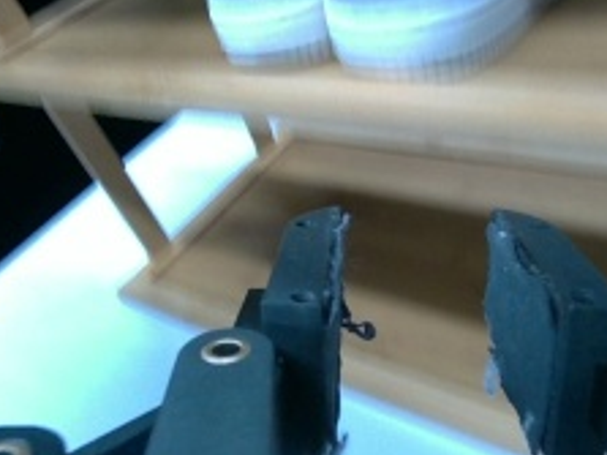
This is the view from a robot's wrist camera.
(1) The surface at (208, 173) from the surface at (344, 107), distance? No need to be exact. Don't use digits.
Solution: Thirty-nine centimetres
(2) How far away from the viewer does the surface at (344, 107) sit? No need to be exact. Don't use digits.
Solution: Eighteen centimetres
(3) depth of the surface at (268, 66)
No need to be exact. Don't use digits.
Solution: Twenty-one centimetres
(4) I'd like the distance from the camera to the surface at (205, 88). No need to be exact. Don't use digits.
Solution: Twenty-two centimetres
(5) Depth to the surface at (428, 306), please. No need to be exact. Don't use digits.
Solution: Thirty-five centimetres
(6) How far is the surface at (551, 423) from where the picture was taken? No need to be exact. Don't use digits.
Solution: Seven centimetres
